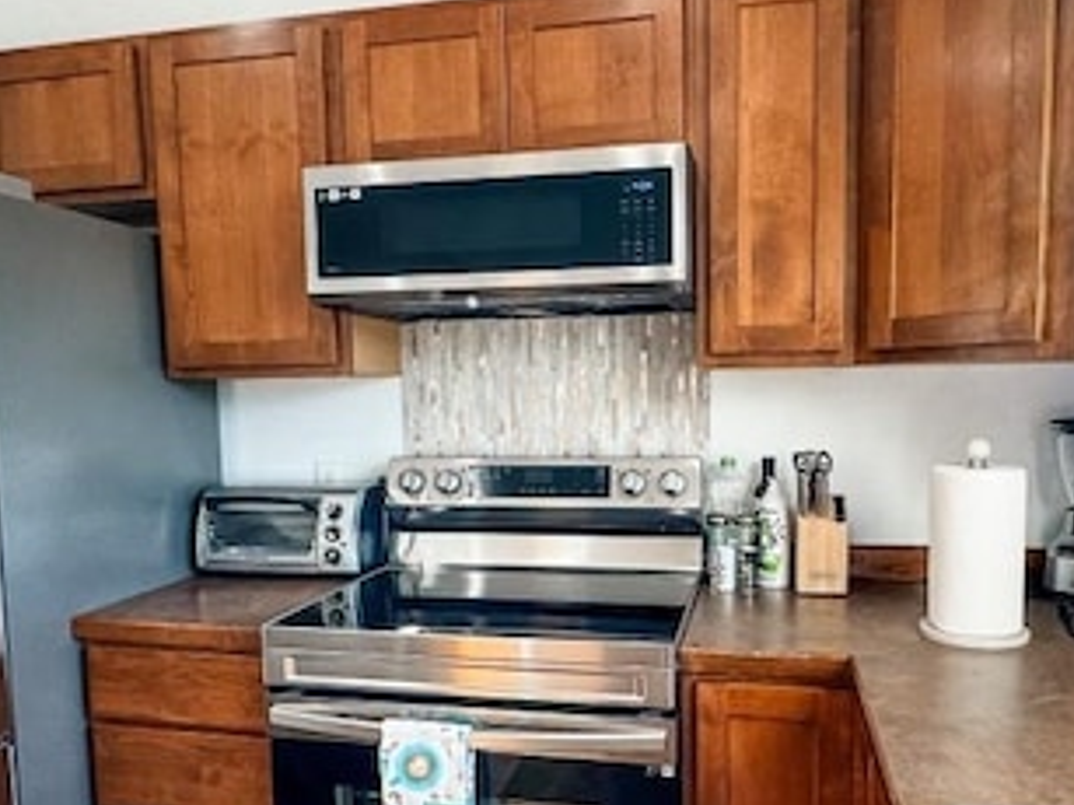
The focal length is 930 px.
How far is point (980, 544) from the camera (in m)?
1.636
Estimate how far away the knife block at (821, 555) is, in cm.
201.2
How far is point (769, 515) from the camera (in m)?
2.057
